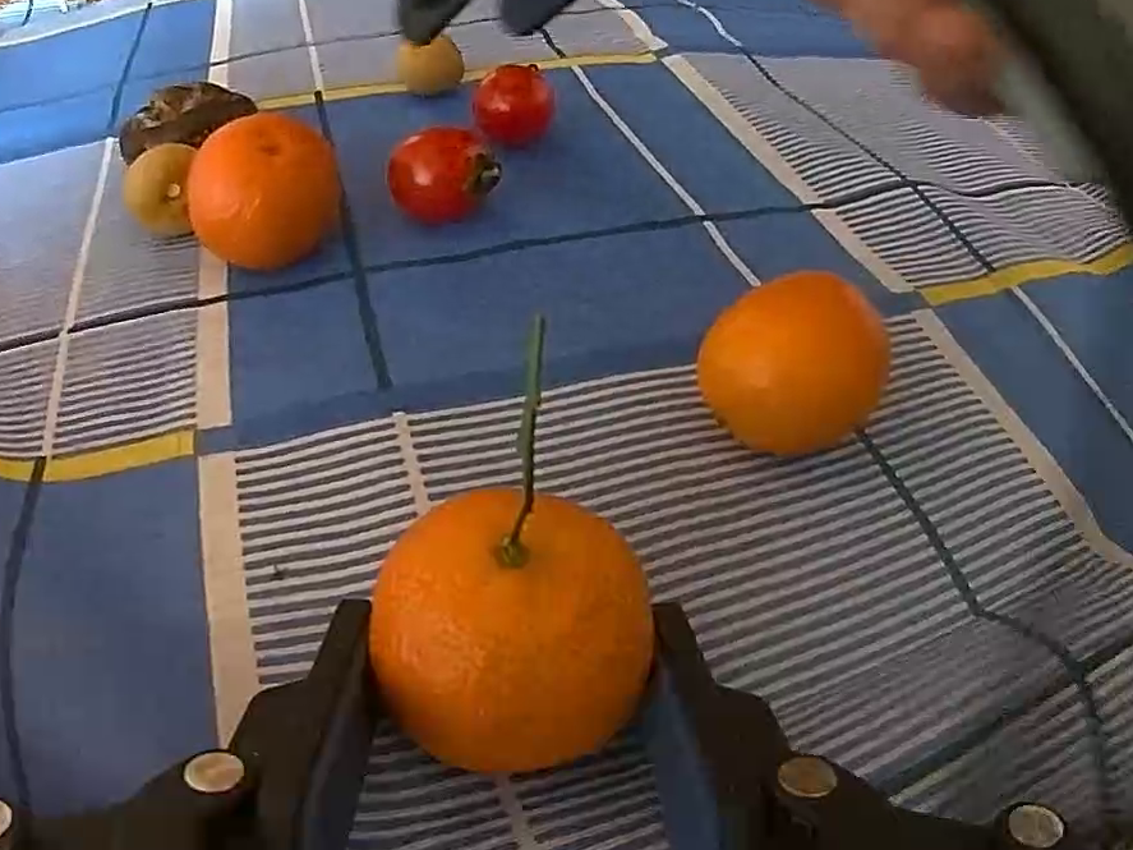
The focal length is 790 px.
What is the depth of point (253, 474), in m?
0.15
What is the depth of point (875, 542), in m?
0.14
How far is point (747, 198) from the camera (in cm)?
21.8
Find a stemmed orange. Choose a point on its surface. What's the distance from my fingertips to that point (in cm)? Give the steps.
Where the fingertips would meet: at (504, 624), depth ≈ 13.1 cm
Stemmed orange: at (512, 626), depth ≈ 9.5 cm
Ahead = object depth - fingertip depth = 9.5 - 13.1 = -3.6 cm
Right of the fingertips ≈ 0.1 cm
Down from the fingertips ≈ -0.9 cm
Distance = √(ahead² + right² + down²) = √((-3.6)² + 0.1² + (-0.9)²) = 3.7 cm
